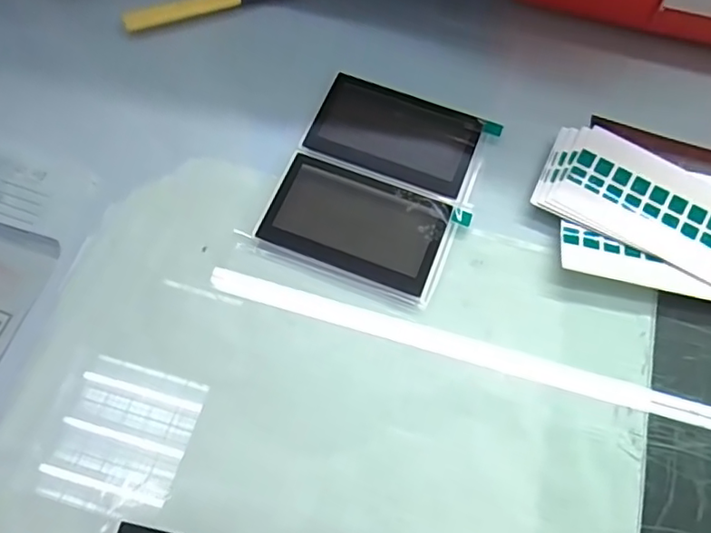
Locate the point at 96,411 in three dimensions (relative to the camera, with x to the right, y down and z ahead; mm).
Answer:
(-113, 63, 251)

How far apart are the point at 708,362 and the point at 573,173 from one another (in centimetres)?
11.0

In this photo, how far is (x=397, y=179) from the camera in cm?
30.0

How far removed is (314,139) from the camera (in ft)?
1.001

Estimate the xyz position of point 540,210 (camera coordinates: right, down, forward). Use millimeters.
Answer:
(95, -29, 296)

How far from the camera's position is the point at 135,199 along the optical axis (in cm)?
29.6

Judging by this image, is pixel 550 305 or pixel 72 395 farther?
pixel 550 305

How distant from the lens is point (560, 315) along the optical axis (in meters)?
0.275

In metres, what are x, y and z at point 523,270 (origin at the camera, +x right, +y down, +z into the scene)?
(0.083, 0.002, 0.285)

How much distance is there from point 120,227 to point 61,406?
9.0 cm

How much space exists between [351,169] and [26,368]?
17.8 centimetres

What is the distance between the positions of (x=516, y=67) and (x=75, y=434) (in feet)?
1.003

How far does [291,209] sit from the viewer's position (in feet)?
0.946

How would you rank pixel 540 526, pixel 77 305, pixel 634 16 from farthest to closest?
pixel 634 16 → pixel 77 305 → pixel 540 526

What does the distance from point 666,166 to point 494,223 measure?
0.098 meters

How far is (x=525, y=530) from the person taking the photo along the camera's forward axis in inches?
9.27

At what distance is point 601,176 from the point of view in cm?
29.9

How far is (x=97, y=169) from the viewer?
0.987 ft

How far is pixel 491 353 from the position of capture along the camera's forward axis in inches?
10.36

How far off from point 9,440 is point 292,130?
0.193 m

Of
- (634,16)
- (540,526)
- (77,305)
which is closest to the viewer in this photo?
(540,526)

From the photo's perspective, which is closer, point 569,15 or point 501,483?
point 501,483
